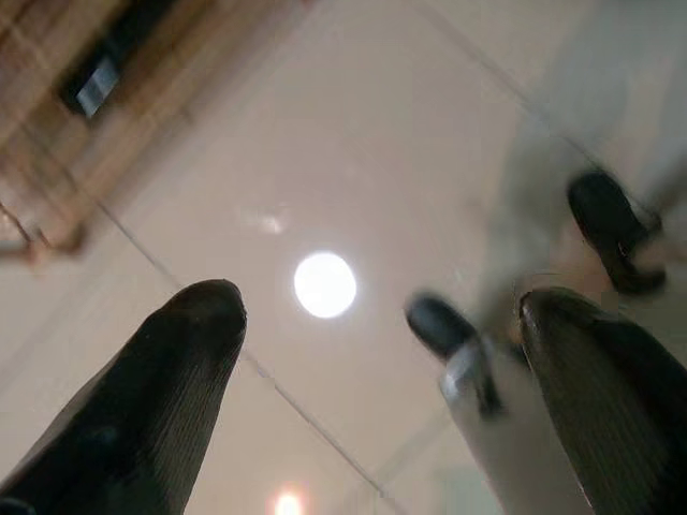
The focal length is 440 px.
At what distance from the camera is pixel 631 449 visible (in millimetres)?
65

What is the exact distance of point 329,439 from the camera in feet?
2.221

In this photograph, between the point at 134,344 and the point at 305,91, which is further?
the point at 305,91

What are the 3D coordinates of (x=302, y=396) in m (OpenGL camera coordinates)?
(-0.071, -0.215, -0.676)

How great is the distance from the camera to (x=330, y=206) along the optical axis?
65.9cm

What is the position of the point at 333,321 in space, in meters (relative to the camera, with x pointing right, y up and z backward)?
(-0.022, -0.096, -0.665)

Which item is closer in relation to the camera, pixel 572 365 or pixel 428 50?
pixel 572 365

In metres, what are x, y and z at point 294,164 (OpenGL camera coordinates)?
(-0.080, 0.142, -0.658)

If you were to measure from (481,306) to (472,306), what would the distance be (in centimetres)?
1.2

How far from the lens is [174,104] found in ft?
2.107

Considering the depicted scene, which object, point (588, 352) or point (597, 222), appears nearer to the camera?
point (588, 352)

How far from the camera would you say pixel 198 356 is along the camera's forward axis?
7.3 centimetres

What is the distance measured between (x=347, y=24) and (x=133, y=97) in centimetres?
32.6

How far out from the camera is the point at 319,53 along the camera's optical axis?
0.641 meters

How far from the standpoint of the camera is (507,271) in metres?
0.638

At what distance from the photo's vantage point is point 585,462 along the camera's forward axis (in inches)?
3.02

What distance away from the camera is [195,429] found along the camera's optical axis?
0.246 feet

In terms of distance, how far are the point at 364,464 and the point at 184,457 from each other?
668 millimetres

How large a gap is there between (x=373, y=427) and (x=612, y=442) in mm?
640

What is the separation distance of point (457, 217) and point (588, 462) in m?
0.587

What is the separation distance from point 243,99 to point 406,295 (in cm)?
38.2
